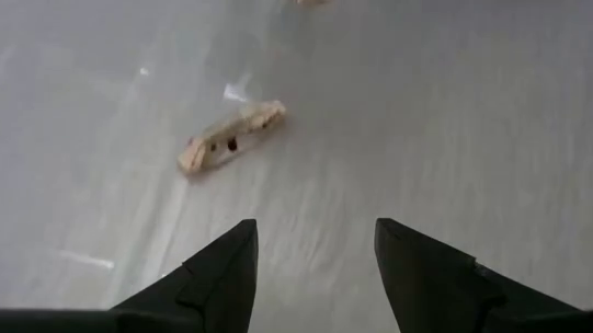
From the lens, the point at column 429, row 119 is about 0.29 metres away.
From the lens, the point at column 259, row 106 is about 0.25 metres away.
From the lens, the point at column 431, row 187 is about 0.27 metres away.
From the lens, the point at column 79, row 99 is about 0.24 metres away.
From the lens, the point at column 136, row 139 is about 0.24 metres away.
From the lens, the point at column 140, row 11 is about 0.28 metres away.
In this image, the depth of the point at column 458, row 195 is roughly 0.27 metres.
